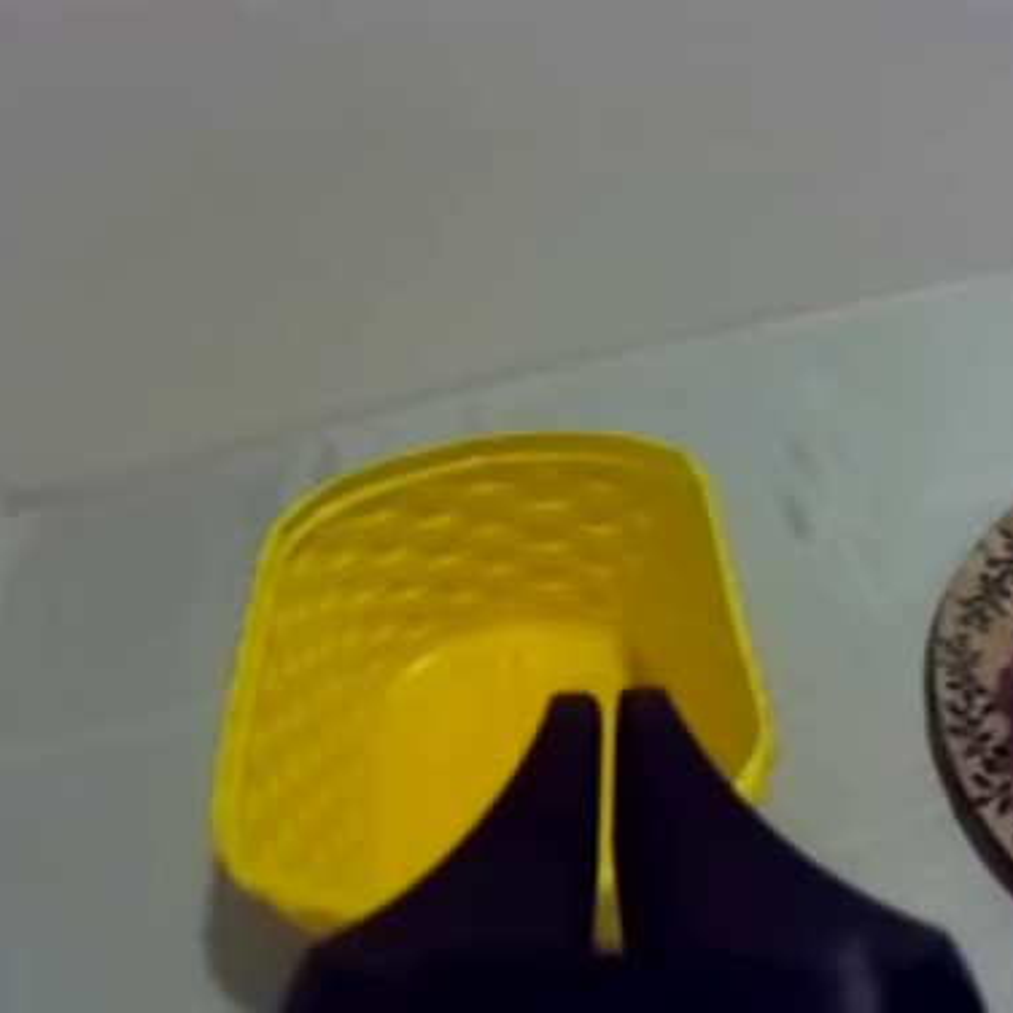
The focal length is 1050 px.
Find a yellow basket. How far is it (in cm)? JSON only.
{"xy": [494, 575], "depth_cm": 50.6}
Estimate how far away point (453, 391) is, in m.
0.712
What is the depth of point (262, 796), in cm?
36.0
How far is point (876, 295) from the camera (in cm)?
73.2
